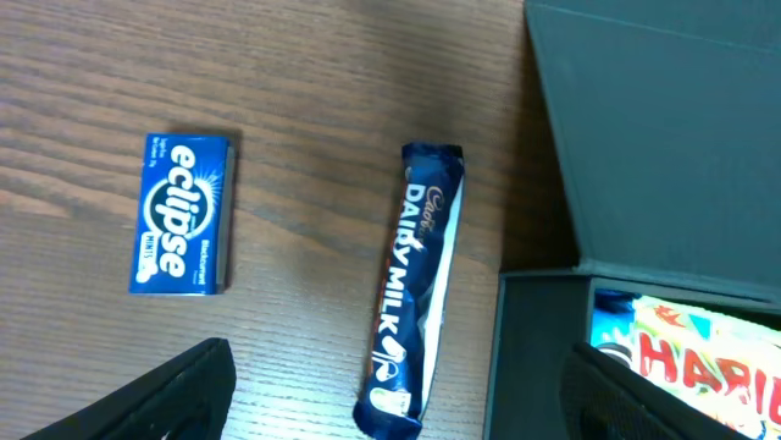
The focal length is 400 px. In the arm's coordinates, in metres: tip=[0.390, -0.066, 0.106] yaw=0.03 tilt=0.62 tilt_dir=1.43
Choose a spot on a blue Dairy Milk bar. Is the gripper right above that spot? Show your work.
Blue Dairy Milk bar: pixel (415, 287)
Spot straight below the gripper: (364, 318)
Error right in the picture: about 0.023 m
Error up in the picture: about 0.016 m
Picture right, in the arm's axes = (cos(yaw), sin(yaw)) = (cos(0.03), sin(0.03)) = (1.000, 0.030)
Picture up, in the arm's axes = (-sin(yaw), cos(yaw)) = (-0.030, 1.000)
Move = error right * picture right + error up * picture up = 0.023 * (1.000, 0.030) + 0.016 * (-0.030, 1.000) = (0.023, 0.017) m
Target = tip + move = (0.390, -0.066) + (0.023, 0.017) = (0.413, -0.049) m
Length of the move = sqrt(0.023^2 + 0.017^2) = 0.029 m
Lined up (within 0.02 m)? 0.029 >= 0.02, so no
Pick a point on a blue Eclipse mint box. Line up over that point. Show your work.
Blue Eclipse mint box: pixel (184, 213)
Spot straight below the gripper: (364, 318)
Error right in the picture: about -0.087 m
Error up in the picture: about 0.051 m
Picture right, in the arm's axes = (cos(yaw), sin(yaw)) = (cos(0.03), sin(0.03)) = (1.000, 0.030)
Picture up, in the arm's axes = (-sin(yaw), cos(yaw)) = (-0.030, 1.000)
Move = error right * picture right + error up * picture up = -0.087 * (1.000, 0.030) + 0.051 * (-0.030, 1.000) = (-0.089, 0.048) m
Target = tip + move = (0.390, -0.066) + (-0.089, 0.048) = (0.301, -0.018) m
Length of the move = sqrt((-0.089)^2 + 0.048^2) = 0.101 m
Lined up already (within 0.02 m)? 0.101 >= 0.02, so no
